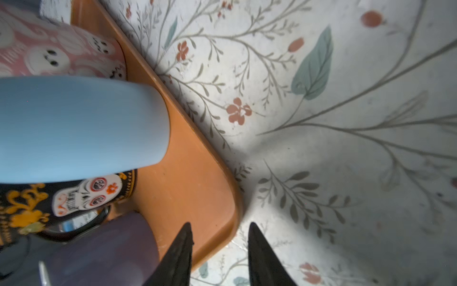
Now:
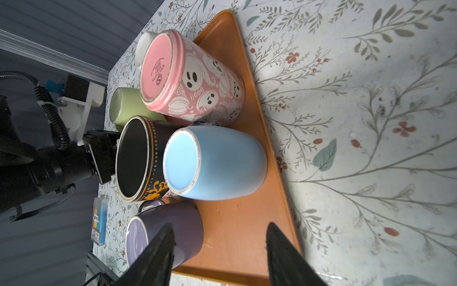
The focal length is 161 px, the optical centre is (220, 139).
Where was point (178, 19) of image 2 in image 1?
out of view
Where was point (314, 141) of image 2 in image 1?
[289, 48]
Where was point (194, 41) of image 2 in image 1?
out of view
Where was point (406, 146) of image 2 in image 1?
out of view
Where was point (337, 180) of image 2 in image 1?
[341, 108]
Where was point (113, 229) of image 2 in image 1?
hidden
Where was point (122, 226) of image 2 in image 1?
hidden
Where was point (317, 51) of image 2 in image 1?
out of view
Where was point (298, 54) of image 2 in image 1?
out of view
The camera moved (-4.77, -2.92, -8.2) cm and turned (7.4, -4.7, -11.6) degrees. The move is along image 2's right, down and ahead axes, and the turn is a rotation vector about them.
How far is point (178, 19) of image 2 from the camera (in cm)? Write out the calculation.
Match in image 1: out of view, so can't triangulate
Depth ≈ 39.3 cm
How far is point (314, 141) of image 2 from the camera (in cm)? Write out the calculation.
Match in image 1: (289, 48)
Lens distortion: small, but non-square pixels can throw off triangulation
Depth ≈ 17.4 cm
